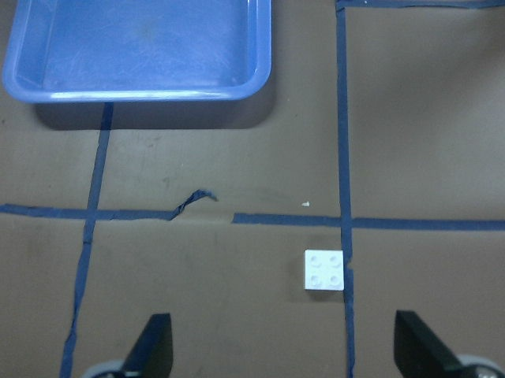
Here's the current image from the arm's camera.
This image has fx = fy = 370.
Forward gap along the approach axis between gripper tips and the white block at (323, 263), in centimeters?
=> 14.3 centimeters.
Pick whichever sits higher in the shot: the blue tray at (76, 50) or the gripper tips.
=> In the shot, the blue tray at (76, 50) appears higher than the gripper tips.
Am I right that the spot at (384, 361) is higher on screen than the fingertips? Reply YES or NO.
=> NO.
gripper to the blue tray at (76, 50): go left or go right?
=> Left, as far as I can tell.
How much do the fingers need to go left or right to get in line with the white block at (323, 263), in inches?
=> My estimate is 1.8 inches to the right.
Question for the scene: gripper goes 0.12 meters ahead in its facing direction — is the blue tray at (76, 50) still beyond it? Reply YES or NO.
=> YES
